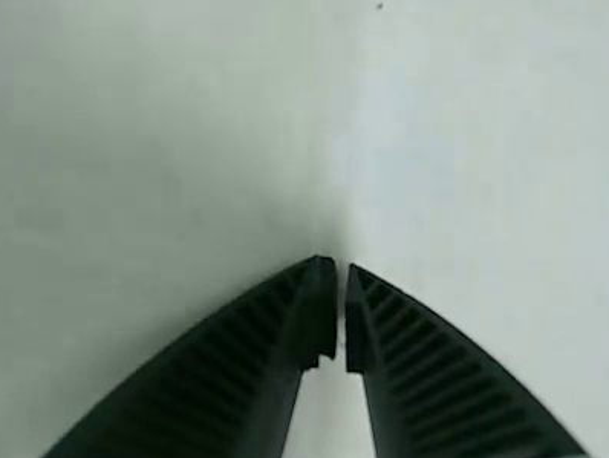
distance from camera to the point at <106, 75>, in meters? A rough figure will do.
0.11
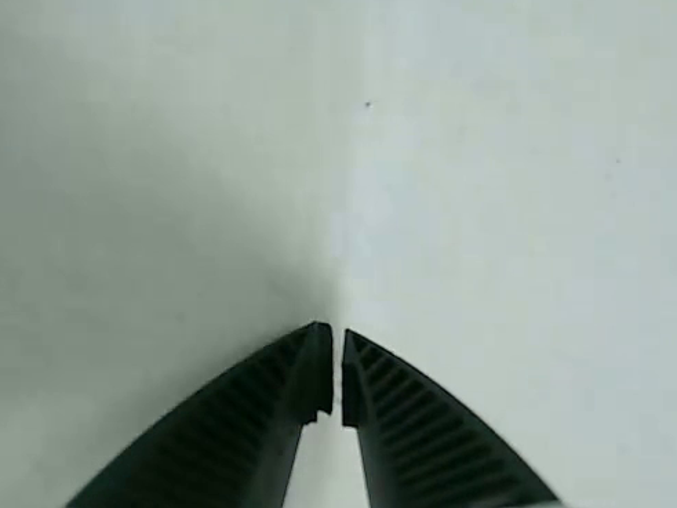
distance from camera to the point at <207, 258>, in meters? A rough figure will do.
0.12
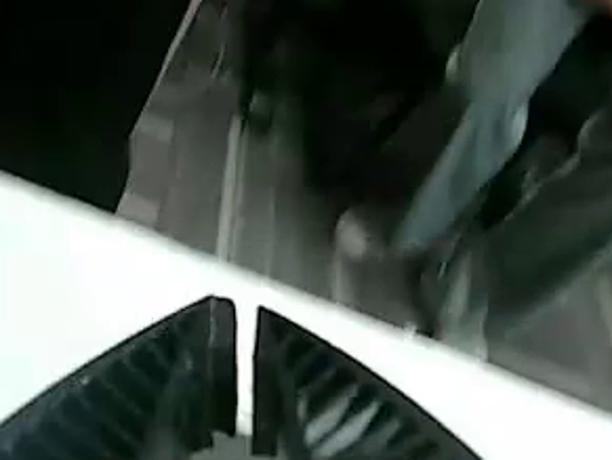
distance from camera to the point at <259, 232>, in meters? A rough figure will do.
1.77
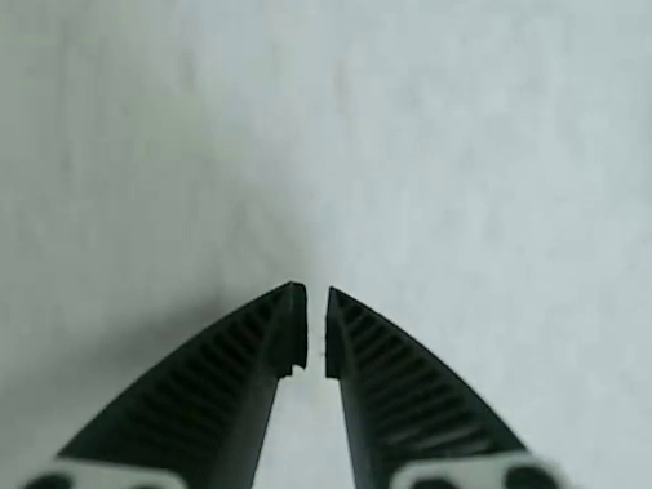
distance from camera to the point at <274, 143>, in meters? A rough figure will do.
0.13
